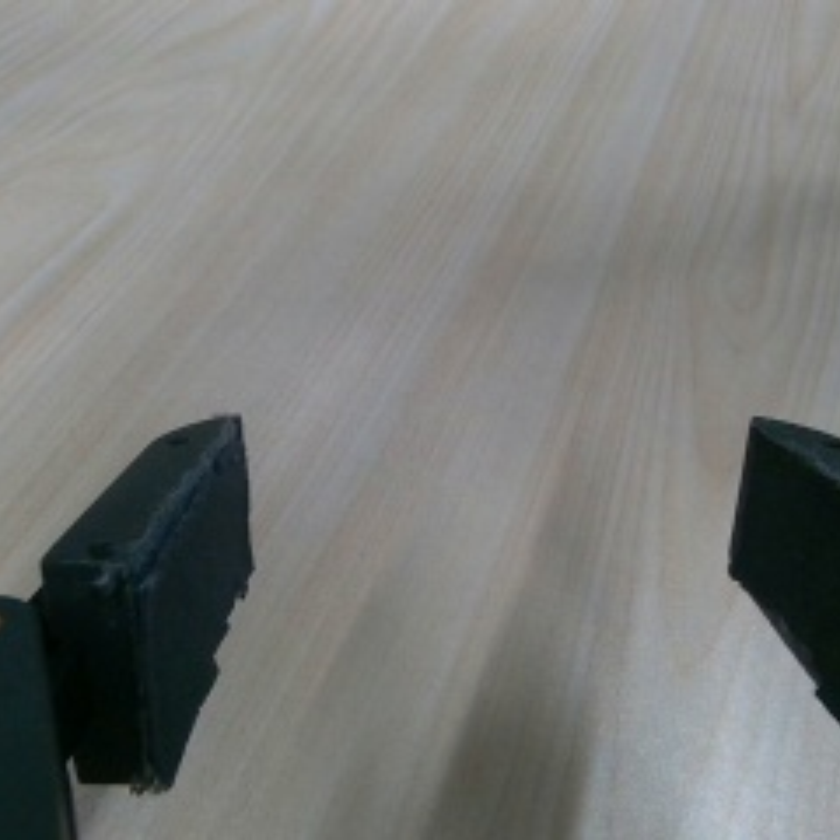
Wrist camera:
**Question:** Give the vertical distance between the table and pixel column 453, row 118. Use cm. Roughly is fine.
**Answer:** About 0 cm

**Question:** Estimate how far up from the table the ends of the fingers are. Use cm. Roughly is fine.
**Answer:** About 4 cm

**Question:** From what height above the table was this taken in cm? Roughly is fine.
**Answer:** About 13 cm

